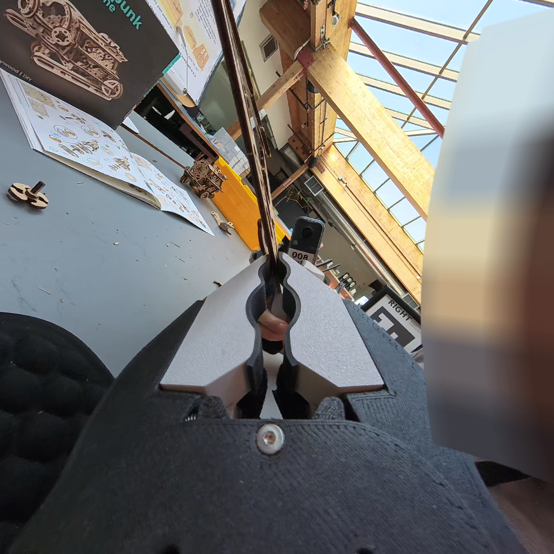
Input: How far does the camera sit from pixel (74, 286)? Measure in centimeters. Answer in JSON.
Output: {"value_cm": 16.3}
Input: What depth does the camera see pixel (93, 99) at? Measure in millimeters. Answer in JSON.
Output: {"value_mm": 328}
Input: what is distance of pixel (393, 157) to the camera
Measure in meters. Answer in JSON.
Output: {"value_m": 4.155}
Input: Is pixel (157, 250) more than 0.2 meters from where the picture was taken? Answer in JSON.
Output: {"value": true}
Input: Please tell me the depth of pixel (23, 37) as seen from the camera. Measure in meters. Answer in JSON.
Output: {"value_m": 0.246}
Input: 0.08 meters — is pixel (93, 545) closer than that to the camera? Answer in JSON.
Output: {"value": true}
